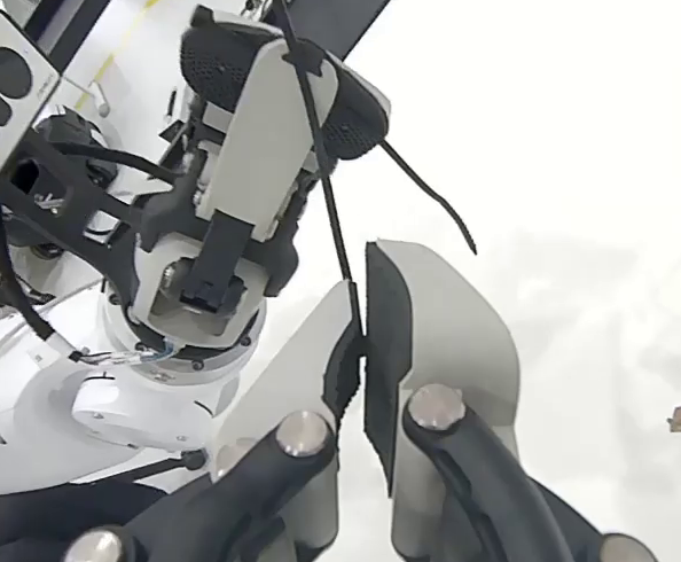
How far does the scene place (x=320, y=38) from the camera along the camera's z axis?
0.93m

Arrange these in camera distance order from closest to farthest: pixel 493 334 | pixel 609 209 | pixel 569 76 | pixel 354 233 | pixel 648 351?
pixel 493 334
pixel 648 351
pixel 609 209
pixel 569 76
pixel 354 233

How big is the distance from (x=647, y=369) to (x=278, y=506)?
0.781ft

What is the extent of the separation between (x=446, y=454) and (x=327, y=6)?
39.86 inches

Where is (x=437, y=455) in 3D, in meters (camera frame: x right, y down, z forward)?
(0.013, 0.025, 0.078)

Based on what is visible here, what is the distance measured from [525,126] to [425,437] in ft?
1.06

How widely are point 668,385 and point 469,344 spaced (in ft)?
0.69

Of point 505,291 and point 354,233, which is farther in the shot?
point 354,233

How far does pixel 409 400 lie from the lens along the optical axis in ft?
0.28

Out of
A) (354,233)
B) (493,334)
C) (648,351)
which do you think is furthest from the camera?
(354,233)

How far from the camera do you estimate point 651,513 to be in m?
0.24

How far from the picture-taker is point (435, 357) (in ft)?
0.29

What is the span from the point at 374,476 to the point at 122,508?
0.66 metres

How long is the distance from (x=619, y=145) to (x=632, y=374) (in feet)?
0.44

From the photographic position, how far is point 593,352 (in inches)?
10.99

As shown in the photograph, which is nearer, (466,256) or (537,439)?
(537,439)

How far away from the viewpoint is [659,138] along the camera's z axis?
293mm

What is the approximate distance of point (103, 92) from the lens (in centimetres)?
304.4

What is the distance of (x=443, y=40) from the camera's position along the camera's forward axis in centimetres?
44.9

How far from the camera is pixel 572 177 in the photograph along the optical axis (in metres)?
0.32

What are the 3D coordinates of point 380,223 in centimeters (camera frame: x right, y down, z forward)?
(2.8, -3.8, 42.1)

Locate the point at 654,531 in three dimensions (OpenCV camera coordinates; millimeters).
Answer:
(134, 110, 236)
